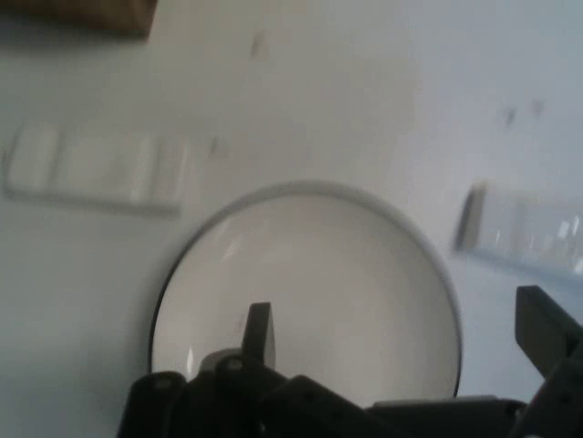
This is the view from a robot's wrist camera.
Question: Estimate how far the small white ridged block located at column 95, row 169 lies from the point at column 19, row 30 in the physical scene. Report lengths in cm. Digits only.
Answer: 10.9

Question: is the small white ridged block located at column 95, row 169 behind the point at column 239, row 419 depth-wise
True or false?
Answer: true

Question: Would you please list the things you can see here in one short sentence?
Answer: I can see a round plate, two whitish blocks, part of a brown object and black gripper fingers on a pale surface.

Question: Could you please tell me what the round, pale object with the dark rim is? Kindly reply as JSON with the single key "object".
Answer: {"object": "plate"}

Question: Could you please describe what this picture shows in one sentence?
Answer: A slightly blurry view from a black gripper looks down at a pale, dark-rimmed plate on a whitish surface, with a whitish block on either side and the corner of something brown at the top left.

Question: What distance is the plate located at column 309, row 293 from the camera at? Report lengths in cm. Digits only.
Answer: 35.9

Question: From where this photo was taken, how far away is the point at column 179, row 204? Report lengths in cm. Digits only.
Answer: 36.2

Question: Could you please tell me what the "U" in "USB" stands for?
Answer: Universal

